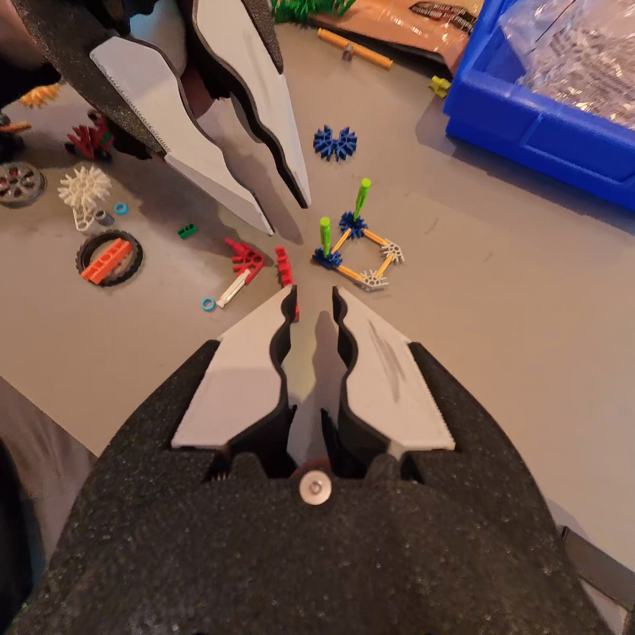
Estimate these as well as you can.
farther-by the surface at (12, 541) vs the surface at (475, 270) (centimeters): 3.6
the surface at (349, 152) range from camera (centimeters): 22.9
distance camera to the surface at (130, 354) (centimeters): 18.2
the surface at (111, 165) distance from viewpoint (centimeters): 22.8
distance from camera to the surface at (74, 259) (centimeters): 20.3
